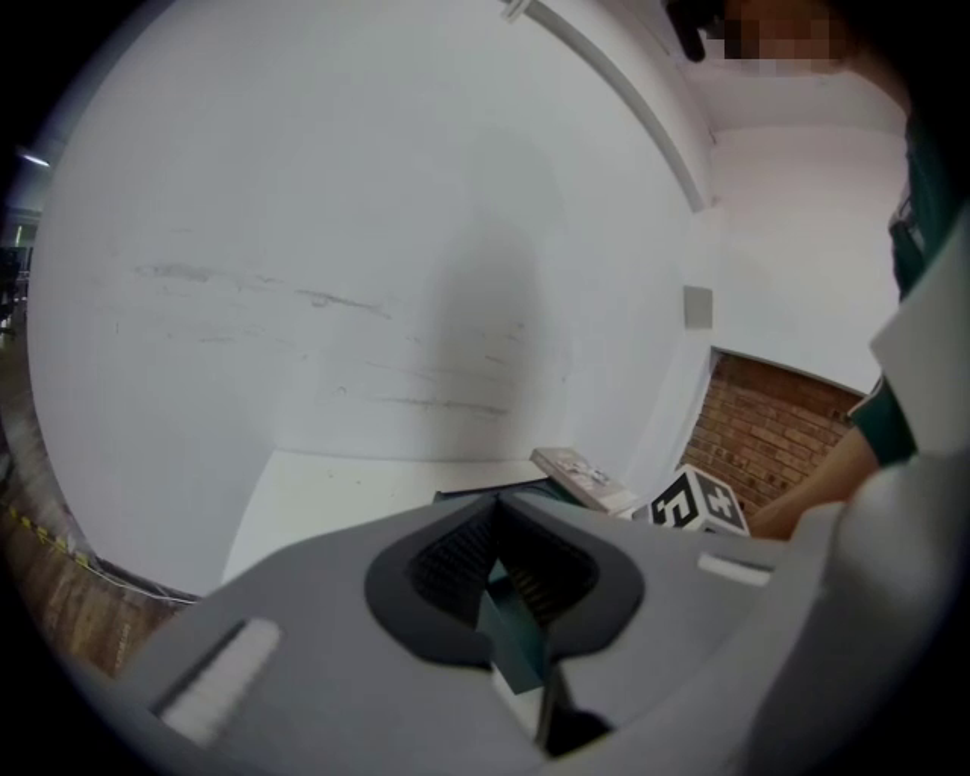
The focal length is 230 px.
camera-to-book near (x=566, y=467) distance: 23 in.
